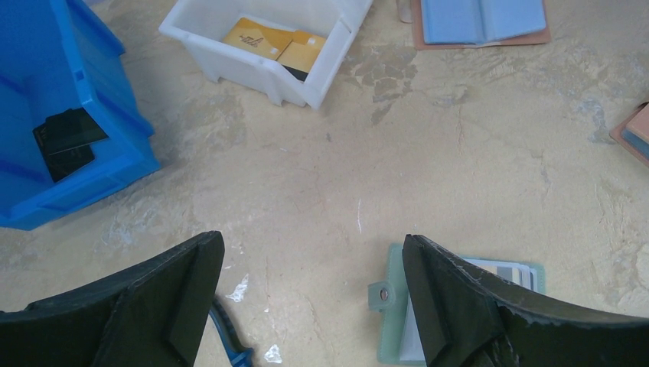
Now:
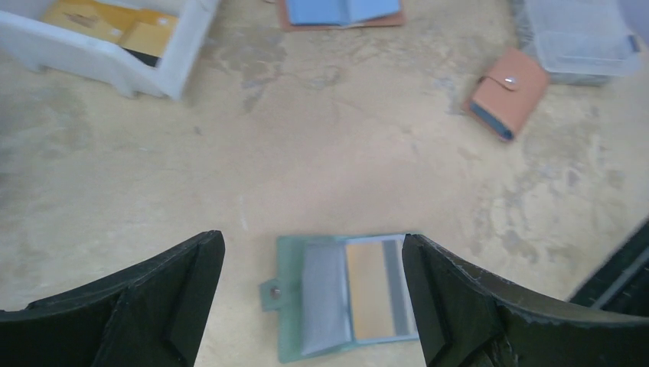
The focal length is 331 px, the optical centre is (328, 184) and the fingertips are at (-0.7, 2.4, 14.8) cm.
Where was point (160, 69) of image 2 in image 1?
[306, 83]
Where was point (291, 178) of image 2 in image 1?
[409, 190]
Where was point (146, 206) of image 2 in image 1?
[280, 198]
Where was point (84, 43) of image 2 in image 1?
[256, 61]
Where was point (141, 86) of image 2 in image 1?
[289, 96]
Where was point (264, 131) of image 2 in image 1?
[388, 144]
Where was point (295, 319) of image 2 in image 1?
[398, 324]
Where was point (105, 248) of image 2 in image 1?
[245, 229]
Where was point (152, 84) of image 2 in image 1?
[298, 95]
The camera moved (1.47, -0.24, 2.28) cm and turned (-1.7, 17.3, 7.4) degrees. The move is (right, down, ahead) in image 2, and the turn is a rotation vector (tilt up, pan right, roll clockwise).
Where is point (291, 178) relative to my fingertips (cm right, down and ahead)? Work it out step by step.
Same point in image 1: (409, 190)
Lens distortion: small
With the camera's turn undone = (409, 190) rotated by (1.7, -17.3, -7.4) degrees = (307, 176)
Parallax in x = 307 − 291 = 16 px
Pixels from centre = 307 − 328 = -21 px
Depth = (focal length × move right − pixels from centre × move ahead) / parallax = (331 × 1.47 − (-21) × 2.28) / 16 = (486.57 − (-47.88)) / 16 = 534.45 / 16 = 33.4 cm
Right of the camera = (x − centre x) × depth / focal length = (291 − 328) × 33.4 / 331 = -3.7 cm
Down from the camera = (y − centre y) × depth / focal length = (178 − 184) × 33.4 / 331 = -0.6 cm
From the fingertips = (right, down, depth) − fingertips = (-3.7, -0.6, 33.4) − (-0.7, 2.4, 14.8) = (-3.0, -3.0, 18.6) cm
If I closed now, would that point be between the fingertips? no
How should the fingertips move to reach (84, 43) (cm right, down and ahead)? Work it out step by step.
Same point in image 1: (256, 61)
Lens distortion: small, but the point shifts too little to triangulate reliably
Estimated depth ≈ 26.0 cm
Right of the camera ≈ -19.4 cm
Down from the camera ≈ -11.3 cm
From the fingertips = (right, down, depth) − fingertips = (-19.4, -11.3, 26.0) − (-0.7, 2.4, 14.8) = (-18.7, -13.7, 11.2) cm
If I closed now, would that point be between the fingertips? no
